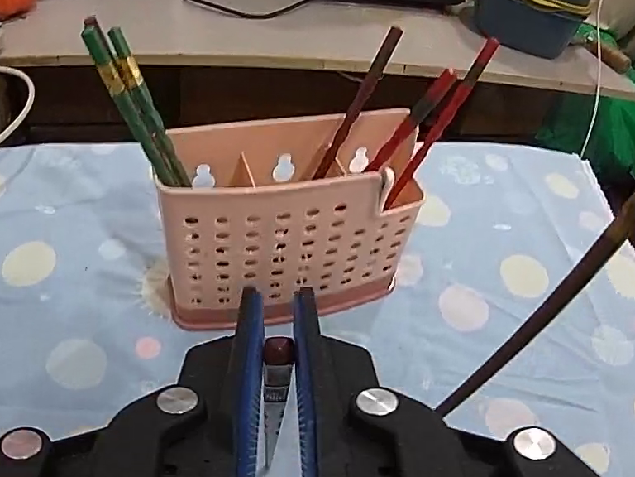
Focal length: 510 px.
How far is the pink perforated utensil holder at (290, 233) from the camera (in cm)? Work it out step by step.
Physical size ~ 18.0 cm
Edges: (162, 233), (421, 206)
Size in pixels = sqrt((421 - 162)**2 + (233 - 206)**2) = 260 px
Depth = focal length * physical size / size in pixels = 510 * 18.0 / 260 = 35.3 cm
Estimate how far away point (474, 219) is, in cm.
49.6
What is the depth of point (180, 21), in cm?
72.5
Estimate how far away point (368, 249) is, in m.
0.368
